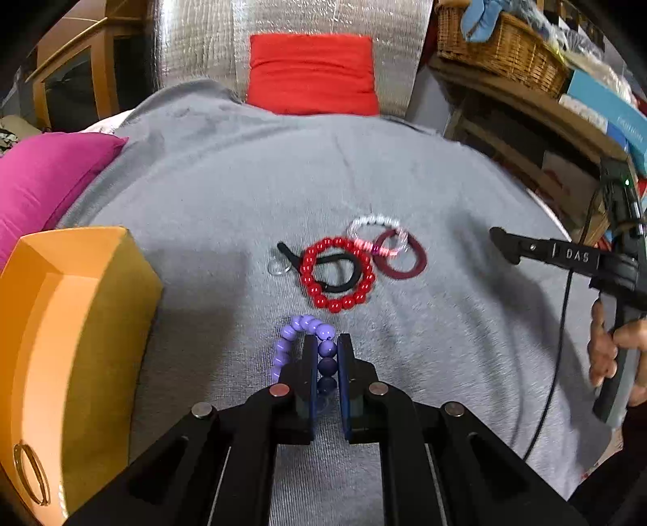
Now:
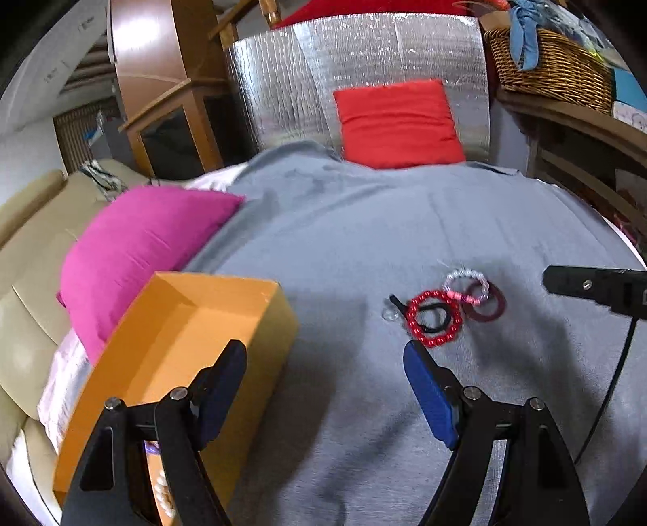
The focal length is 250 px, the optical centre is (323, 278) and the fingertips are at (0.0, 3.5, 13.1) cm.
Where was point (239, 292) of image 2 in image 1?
[87, 246]
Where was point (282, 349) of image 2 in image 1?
[144, 315]
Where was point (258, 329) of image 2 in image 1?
[97, 293]
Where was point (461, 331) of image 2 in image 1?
[374, 290]
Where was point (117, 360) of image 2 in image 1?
out of view
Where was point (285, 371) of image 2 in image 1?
[150, 346]
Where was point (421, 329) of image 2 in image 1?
[321, 287]
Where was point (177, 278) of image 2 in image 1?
[39, 240]
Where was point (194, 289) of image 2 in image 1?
[54, 251]
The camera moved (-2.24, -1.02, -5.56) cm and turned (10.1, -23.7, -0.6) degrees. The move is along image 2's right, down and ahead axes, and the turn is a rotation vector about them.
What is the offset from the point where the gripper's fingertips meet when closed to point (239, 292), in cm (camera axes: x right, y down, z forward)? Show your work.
In image 1: (87, 246)
Lens distortion: too large to triangulate
Estimated depth: about 23.8 cm
Right of the camera: about -8.3 cm
Down from the camera: about 1.3 cm
Offset = (right, down, depth) - fingertips = (-8.3, 1.3, 23.8) - (0.0, 3.5, 13.1) = (-8.3, -2.2, 10.7) cm
If I closed now, would that point be between the fingertips? no
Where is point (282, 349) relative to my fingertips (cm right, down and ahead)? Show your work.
In image 1: (144, 315)
Lens distortion: too large to triangulate
Estimated depth: about 21.4 cm
Right of the camera: about -3.6 cm
Down from the camera: about 6.3 cm
Offset = (right, down, depth) - fingertips = (-3.6, 6.3, 21.4) - (0.0, 3.5, 13.1) = (-3.6, 2.8, 8.3) cm
If I closed now, would that point be between the fingertips? no
